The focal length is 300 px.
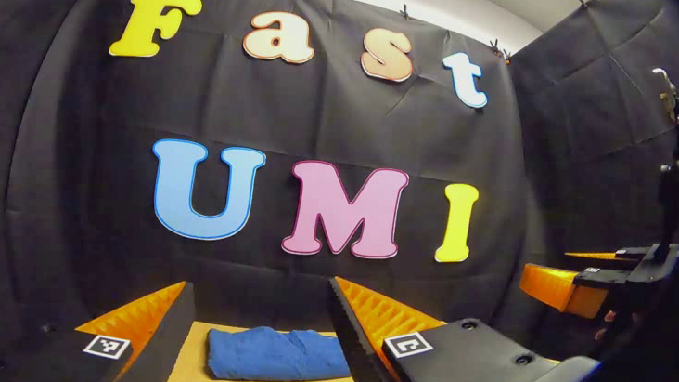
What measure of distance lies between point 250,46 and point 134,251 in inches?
36.83

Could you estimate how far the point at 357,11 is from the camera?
41.26 inches

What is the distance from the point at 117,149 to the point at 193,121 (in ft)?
1.00

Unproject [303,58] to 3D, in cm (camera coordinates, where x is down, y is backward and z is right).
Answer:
(-53.4, -95.7, -10.7)

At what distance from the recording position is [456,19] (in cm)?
133.5

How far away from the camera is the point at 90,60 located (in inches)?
29.82

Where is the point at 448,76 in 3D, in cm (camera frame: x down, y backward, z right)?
(-49.4, -108.1, 47.5)

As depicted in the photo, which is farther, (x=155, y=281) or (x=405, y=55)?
(x=405, y=55)

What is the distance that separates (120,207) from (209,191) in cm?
33.1

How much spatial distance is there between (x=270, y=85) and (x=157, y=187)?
1.808ft

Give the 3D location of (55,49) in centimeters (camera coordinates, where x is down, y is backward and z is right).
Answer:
(-59.6, -60.7, -105.5)

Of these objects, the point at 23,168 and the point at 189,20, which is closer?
the point at 23,168

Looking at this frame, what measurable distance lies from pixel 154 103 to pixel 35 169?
0.53 metres

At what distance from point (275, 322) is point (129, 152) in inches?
32.13

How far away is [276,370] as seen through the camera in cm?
55.2

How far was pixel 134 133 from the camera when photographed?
81.3cm

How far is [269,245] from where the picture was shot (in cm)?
88.6

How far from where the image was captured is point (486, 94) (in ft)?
3.65

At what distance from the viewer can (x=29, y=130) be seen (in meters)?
0.57

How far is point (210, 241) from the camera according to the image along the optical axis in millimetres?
851
